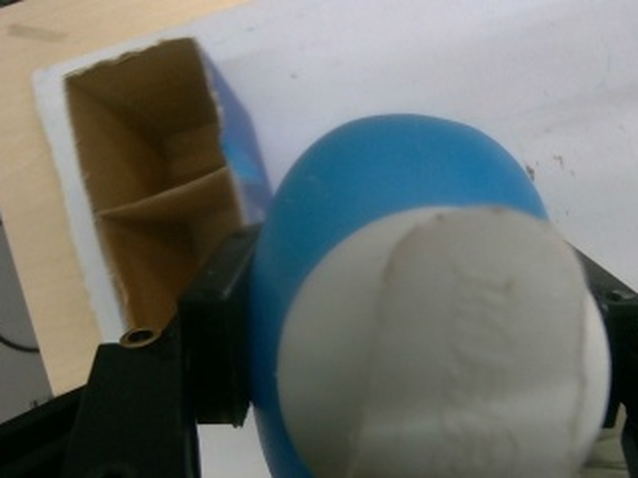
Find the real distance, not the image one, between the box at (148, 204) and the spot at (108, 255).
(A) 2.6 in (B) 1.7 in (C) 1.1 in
B
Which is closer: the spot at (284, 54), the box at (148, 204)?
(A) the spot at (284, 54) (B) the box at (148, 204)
B
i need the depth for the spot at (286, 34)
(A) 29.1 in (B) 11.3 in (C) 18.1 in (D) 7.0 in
C
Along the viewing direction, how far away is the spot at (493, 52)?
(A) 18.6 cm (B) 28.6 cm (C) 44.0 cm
C
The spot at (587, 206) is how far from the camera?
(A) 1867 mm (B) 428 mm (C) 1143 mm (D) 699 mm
B
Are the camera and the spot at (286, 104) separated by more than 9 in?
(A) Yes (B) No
A
